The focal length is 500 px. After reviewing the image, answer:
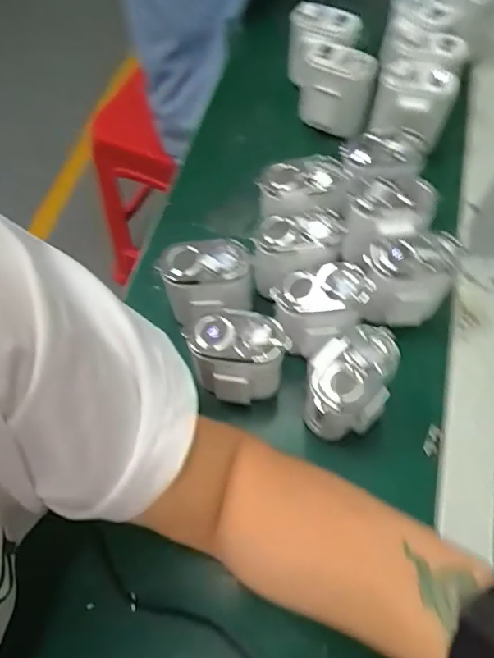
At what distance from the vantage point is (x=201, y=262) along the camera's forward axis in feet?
1.221

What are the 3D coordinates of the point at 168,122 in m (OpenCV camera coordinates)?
(-0.129, -0.338, 0.823)

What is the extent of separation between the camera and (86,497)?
23.8cm

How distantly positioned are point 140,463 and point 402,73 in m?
0.445

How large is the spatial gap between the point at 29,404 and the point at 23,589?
0.219 m

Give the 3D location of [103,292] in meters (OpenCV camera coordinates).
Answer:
(-0.079, -0.020, 0.277)

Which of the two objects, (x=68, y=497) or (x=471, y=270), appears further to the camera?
(x=471, y=270)

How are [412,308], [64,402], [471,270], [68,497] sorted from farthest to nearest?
1. [471,270]
2. [412,308]
3. [68,497]
4. [64,402]

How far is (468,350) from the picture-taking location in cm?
43.9

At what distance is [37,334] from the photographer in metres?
0.206

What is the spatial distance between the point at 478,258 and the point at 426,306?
10.5 centimetres

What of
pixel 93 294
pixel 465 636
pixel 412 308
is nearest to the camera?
pixel 465 636

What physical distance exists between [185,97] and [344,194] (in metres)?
0.451

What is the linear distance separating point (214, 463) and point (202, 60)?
59.7 centimetres

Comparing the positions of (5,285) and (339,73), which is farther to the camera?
(339,73)

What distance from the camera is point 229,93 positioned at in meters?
0.549

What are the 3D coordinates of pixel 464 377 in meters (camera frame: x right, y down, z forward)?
(0.186, 0.042, 0.429)

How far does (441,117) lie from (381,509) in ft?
1.324

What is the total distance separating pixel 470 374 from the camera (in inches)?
16.96

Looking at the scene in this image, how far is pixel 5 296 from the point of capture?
0.635 feet

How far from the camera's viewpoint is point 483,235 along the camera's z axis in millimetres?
460

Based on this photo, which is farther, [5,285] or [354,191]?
[354,191]

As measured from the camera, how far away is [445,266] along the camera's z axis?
0.376 m
